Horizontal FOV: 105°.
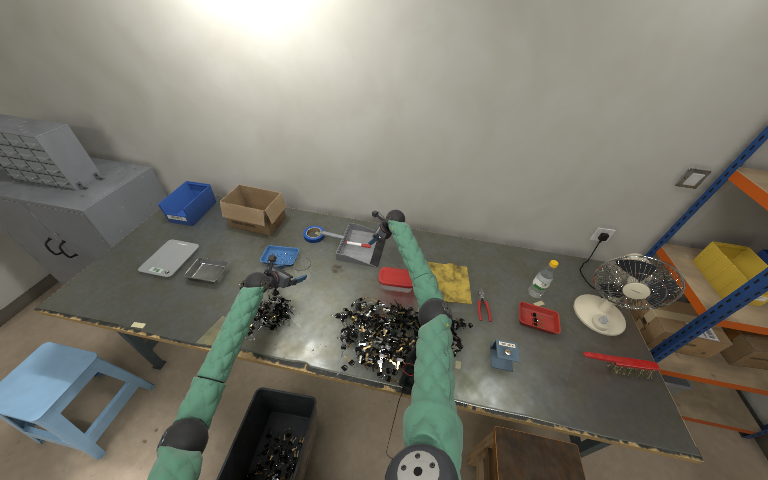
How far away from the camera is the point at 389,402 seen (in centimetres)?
174.8

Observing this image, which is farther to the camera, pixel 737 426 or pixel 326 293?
pixel 737 426

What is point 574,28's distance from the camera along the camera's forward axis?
1.02m

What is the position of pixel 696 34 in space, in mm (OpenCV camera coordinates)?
(1022, -672, 971)

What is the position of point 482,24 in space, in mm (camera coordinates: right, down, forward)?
(351, -768, 1058)

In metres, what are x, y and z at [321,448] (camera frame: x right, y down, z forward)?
(-0.330, 1.099, 1.565)

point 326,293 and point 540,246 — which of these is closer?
point 326,293

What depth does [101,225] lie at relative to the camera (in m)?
1.58

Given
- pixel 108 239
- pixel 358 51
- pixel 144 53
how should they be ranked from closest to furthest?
pixel 358 51, pixel 144 53, pixel 108 239

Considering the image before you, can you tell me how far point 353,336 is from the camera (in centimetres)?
117.5

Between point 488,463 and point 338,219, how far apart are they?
1.36m

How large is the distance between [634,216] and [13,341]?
366.4 cm

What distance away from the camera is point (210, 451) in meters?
1.53

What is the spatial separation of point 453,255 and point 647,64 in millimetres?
1038

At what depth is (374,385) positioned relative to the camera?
1066 mm

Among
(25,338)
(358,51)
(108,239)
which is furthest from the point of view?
(25,338)

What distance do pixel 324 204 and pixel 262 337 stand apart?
842 mm

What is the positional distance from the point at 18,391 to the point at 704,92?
9.769 feet

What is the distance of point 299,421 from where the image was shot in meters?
1.65

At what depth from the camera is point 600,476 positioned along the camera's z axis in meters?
1.55

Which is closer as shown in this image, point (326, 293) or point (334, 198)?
point (326, 293)

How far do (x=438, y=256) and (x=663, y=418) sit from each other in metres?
1.02

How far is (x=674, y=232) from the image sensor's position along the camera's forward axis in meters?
1.40
